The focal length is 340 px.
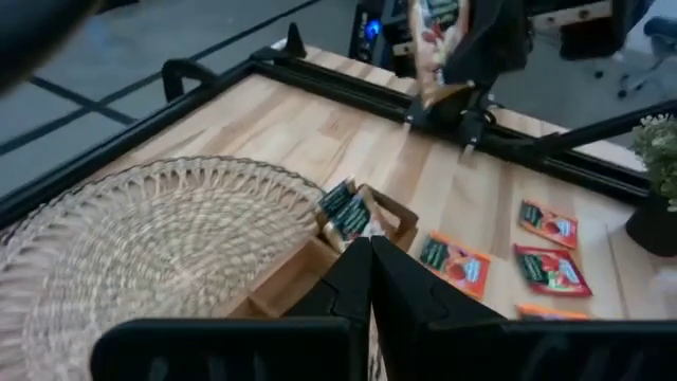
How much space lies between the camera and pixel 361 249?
95mm

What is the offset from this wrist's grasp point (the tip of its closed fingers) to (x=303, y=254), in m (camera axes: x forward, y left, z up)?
(0.204, 0.044, -0.036)

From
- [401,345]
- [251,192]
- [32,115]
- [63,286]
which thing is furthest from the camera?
[32,115]

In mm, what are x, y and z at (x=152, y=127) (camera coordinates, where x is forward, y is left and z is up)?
(467, 257, 91)

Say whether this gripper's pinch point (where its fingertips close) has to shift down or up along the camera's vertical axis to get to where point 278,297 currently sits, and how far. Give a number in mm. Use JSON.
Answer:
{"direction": "down", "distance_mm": 75}

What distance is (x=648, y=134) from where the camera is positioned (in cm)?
39.4

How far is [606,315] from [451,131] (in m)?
0.321

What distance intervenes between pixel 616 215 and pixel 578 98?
3013 mm

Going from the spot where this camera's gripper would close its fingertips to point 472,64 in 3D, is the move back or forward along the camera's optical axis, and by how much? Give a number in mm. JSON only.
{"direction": "forward", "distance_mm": 135}

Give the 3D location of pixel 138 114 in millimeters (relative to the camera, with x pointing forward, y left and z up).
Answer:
(1855, 1103, 430)

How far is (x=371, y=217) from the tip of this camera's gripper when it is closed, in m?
0.222

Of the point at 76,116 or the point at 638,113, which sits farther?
the point at 76,116

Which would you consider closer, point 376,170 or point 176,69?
point 376,170

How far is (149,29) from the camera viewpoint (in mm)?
2663

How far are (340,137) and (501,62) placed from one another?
0.297m

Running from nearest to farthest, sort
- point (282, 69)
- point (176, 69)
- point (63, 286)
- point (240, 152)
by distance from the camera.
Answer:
point (63, 286) → point (240, 152) → point (176, 69) → point (282, 69)

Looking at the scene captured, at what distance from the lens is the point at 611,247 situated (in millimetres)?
446

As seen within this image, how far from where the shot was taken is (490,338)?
1.47 inches

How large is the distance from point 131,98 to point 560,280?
2236mm

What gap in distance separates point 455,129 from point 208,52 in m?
2.466

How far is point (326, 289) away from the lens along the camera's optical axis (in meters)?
0.071

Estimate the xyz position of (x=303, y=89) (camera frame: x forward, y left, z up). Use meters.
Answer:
(0.623, 0.068, 0.190)

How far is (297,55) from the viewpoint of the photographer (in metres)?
0.697

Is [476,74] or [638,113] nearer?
[476,74]

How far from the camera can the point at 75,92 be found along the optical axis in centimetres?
193.0

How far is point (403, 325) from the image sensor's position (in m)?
0.069

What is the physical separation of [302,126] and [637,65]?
13.008ft
